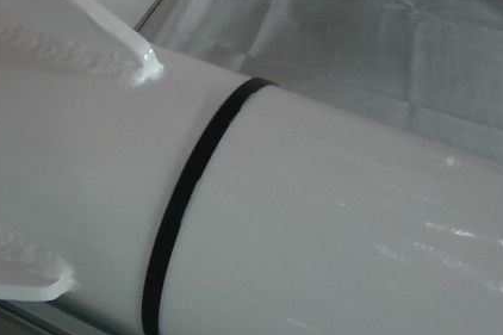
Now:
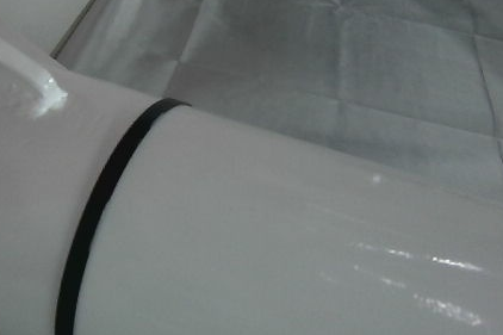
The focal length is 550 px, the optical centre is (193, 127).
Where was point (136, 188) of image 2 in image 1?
[230, 160]
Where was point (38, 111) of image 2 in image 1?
[137, 80]
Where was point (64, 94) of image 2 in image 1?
[161, 66]
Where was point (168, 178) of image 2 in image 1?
[262, 152]
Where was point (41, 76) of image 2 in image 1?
[142, 47]
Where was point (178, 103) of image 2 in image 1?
[268, 83]
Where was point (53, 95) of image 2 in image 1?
[151, 66]
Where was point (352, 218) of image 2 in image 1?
[449, 205]
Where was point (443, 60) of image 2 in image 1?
out of view
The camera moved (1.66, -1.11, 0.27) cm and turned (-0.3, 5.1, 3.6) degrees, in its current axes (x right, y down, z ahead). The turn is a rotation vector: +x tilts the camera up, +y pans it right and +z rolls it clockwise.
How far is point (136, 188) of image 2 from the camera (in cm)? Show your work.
Same point in image 1: (230, 160)
Lens distortion: small
With the camera's turn undone = (230, 160) rotated by (0.3, -5.1, -3.6) degrees = (183, 156)
Disparity in x = 183 - 136 = 47 px
Pixels from centre = 183 - 193 = -10 px
Depth = (focal length · move right - pixels from centre · move ahead) / disparity = (550 · 1.66 - (-10) · 0.27) / 47 = (913 - (-2.7)) / 47 = 915.7 / 47 = 19.5 cm
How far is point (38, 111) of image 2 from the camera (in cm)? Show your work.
Same point in image 1: (137, 80)
Lens distortion: small
With the camera's turn undone = (137, 80) rotated by (0.3, -5.1, -3.6) degrees = (84, 82)
Disparity in x = 84 - 38 = 46 px
Pixels from centre = 84 - 193 = -109 px
Depth = (focal length · move right - pixels from centre · move ahead) / disparity = (550 · 1.66 - (-109) · 0.27) / 46 = (913 - (-29.43)) / 46 = 942.43 / 46 = 20.5 cm
